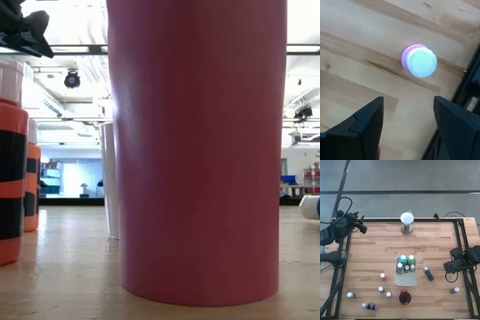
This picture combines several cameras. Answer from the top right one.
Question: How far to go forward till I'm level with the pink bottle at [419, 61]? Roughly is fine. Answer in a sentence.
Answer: Projected onto the approach axis, the distance from the fingertips to the pink bottle at [419, 61] comes to 3 centimeters.

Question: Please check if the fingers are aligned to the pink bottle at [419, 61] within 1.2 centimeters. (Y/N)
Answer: N

